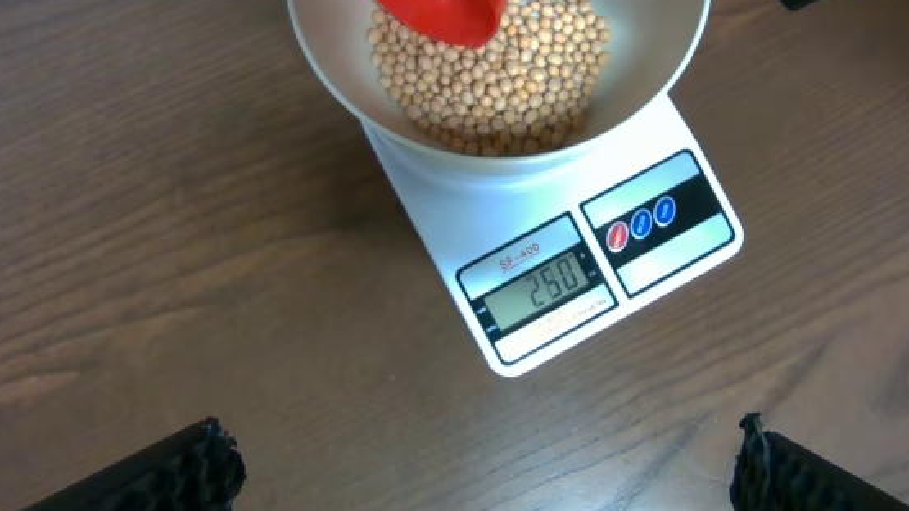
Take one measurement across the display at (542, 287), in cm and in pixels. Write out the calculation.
True size ~ 5.0 cm
Edges: (492, 313), (580, 269)
Size in pixels = sqrt((580 - 492)**2 + (313 - 269)**2) = 98 px
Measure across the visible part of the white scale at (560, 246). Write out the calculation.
True size ~ 15.0 cm
Edges: (432, 257), (683, 124)
Size in pixels = sqrt((683 - 432)**2 + (257 - 124)**2) = 284 px
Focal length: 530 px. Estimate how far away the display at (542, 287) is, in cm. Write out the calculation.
Distance from the camera = focal length * true size / size in pixels = 530 * 5.0 / 98 = 27.0 cm
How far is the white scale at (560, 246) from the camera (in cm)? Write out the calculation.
Distance from the camera = focal length * true size / size in pixels = 530 * 15.0 / 284 = 28.0 cm
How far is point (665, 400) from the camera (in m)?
0.279
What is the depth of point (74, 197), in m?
0.297
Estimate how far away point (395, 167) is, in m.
0.277
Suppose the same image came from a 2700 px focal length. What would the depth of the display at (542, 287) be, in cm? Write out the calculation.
Distance from the camera = focal length * true size / size in pixels = 2700 * 5.0 / 98 = 137.8 cm
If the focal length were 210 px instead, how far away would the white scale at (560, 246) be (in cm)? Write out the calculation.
Distance from the camera = focal length * true size / size in pixels = 210 * 15.0 / 284 = 11.1 cm
